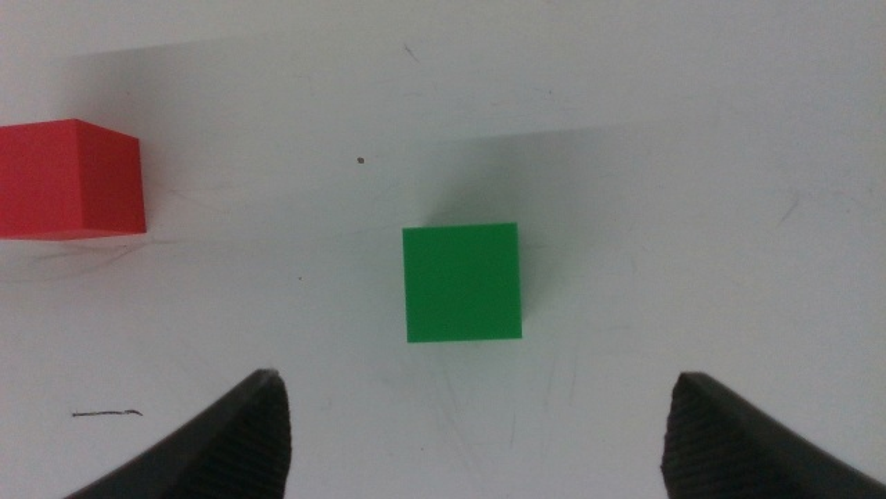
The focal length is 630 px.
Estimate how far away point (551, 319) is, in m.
0.314
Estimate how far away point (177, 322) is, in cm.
33.0
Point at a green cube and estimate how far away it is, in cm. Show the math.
Position in the image: (460, 258)
Edges: (459, 227), (464, 340)
Size in pixels = sqrt((464 - 459)^2 + (340 - 227)^2) = 113 px
Actual size ≈ 4.8 cm
Depth = focal length * actual size / size in pixels = 630 * 4.8 / 113 = 26.8 cm
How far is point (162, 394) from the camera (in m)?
0.330
